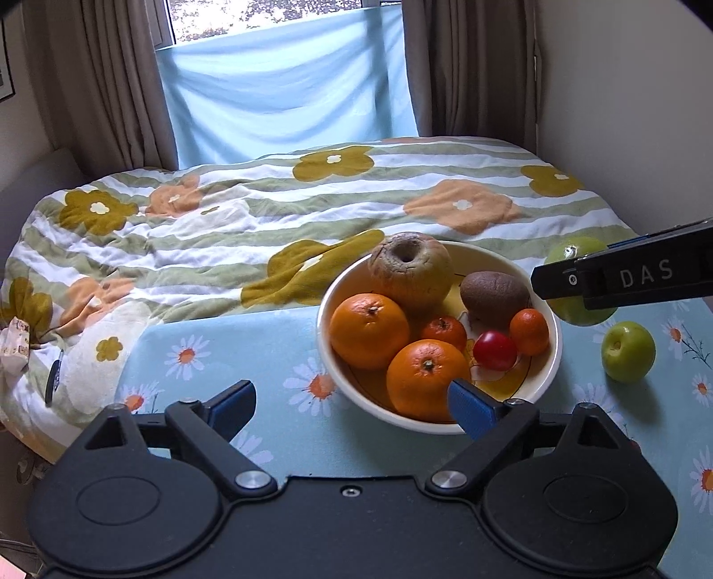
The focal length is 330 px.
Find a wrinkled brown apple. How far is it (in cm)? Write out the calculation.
Location: (410, 271)
Opposite edges: (373, 249), (449, 290)
Size in pixels = √((449 − 373)² + (290 − 249)²) = 86 px
True size ≈ 7.1 cm
Distance from the camera = focal length × true size / size in pixels = 330 × 7.1 / 86 = 27.2 cm
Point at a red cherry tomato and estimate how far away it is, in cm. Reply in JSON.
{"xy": [493, 350], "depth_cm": 23.3}
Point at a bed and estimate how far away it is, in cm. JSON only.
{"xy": [311, 209], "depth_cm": 83.1}
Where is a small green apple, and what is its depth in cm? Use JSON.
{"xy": [628, 352], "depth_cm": 19.7}
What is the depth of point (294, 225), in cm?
79.4
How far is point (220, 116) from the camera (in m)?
1.244
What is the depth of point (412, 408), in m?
0.201
